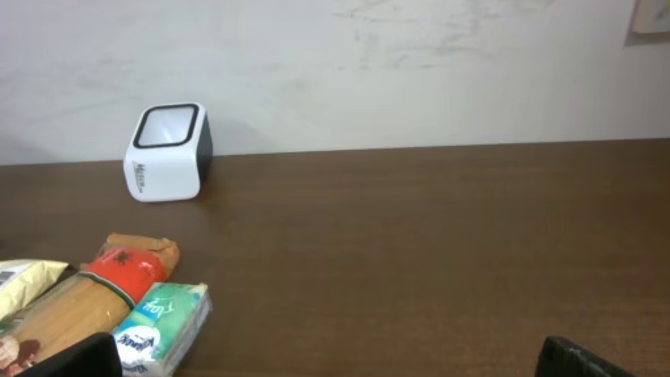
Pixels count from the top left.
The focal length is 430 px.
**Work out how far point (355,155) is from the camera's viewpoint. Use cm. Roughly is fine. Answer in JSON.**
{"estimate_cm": 62}

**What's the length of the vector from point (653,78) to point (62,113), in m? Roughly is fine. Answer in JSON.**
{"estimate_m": 0.83}

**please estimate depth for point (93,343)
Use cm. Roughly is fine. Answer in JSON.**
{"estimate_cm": 8}

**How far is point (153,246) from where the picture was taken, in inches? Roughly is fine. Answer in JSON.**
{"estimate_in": 15}

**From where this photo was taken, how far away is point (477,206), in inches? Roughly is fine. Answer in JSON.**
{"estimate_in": 19}

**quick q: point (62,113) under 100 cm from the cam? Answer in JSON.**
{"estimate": true}

